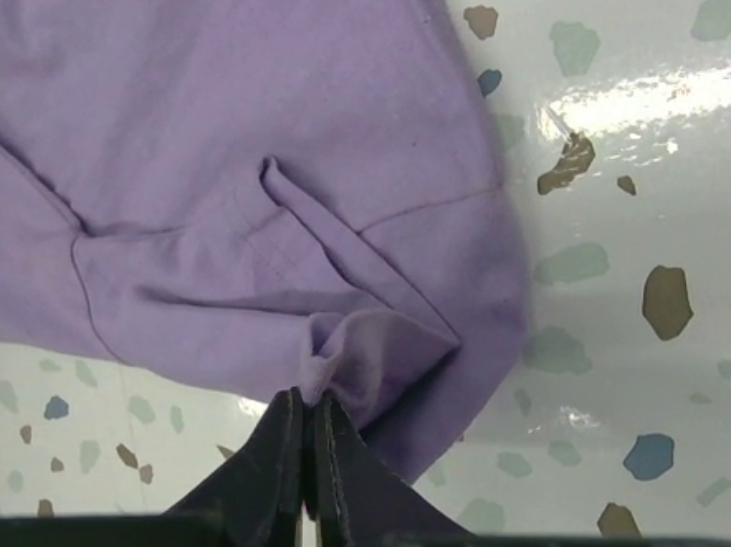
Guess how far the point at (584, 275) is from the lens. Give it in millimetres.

That's 193 millimetres.

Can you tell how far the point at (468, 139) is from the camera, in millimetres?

I'd estimate 199 millimetres.

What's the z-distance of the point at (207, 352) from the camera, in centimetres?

It's about 23.4 centimetres away.

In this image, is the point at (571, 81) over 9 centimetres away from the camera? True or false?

true

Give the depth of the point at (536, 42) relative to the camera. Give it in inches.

Roughly 7.6 inches.

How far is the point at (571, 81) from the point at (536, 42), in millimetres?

Straight line: 15 millimetres.

